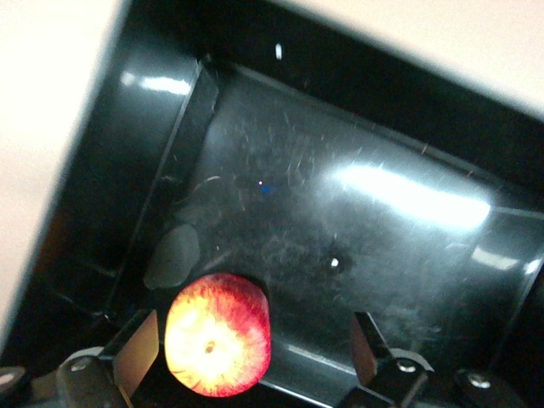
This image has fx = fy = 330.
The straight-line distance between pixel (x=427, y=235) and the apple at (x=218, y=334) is 17.1cm.
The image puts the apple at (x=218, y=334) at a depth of 18.6cm.
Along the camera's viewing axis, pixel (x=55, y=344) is 20.3cm out.
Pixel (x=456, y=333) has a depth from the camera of 25.9cm.
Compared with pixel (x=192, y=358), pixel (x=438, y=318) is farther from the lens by 7.1cm.
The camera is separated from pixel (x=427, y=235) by 25.2cm.
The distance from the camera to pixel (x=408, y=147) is 24.7cm.
